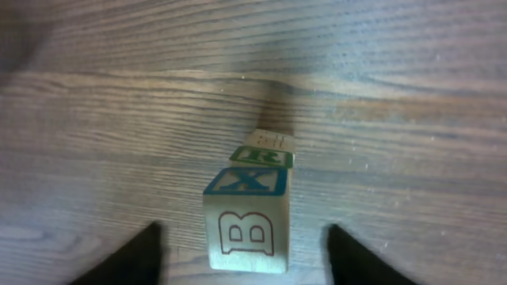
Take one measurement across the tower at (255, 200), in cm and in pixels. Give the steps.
Physical span ≈ 3.0 cm
Opposite edges: (203, 198), (288, 202)
Span in pixels = sqrt((288 - 203)^2 + (202 - 198)^2) = 85 px
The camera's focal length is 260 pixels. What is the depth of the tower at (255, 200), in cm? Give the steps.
Depth = focal length * physical span / span in pixels = 260 * 3.0 / 85 = 9.2 cm
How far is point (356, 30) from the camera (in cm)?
17.8
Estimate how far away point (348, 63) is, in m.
0.183
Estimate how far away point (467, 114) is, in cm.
17.7
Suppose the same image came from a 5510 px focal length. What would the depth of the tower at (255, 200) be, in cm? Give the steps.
Depth = focal length * physical span / span in pixels = 5510 * 3.0 / 85 = 194.5 cm
